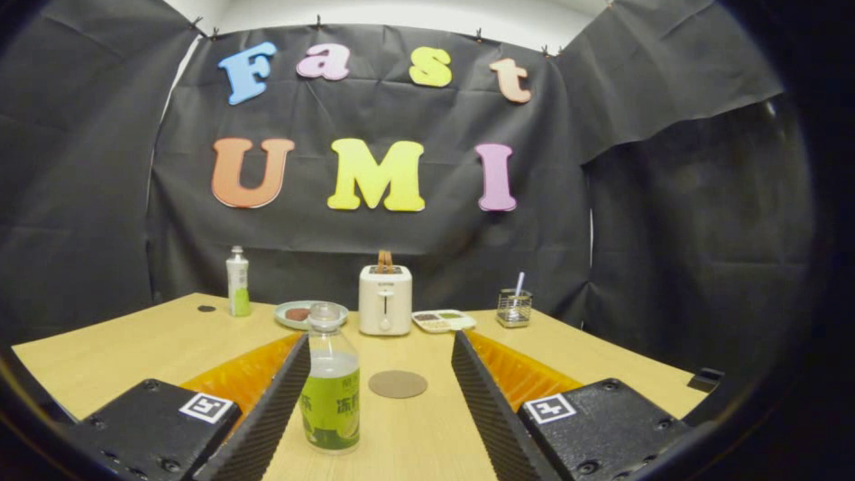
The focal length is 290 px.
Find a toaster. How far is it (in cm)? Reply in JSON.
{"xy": [385, 300], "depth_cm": 62.3}
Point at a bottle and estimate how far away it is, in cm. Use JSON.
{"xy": [331, 382], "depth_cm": 18.7}
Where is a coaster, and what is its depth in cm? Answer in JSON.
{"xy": [398, 383], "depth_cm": 38.5}
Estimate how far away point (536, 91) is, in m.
1.07
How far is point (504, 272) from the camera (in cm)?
97.8
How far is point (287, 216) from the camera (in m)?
0.93
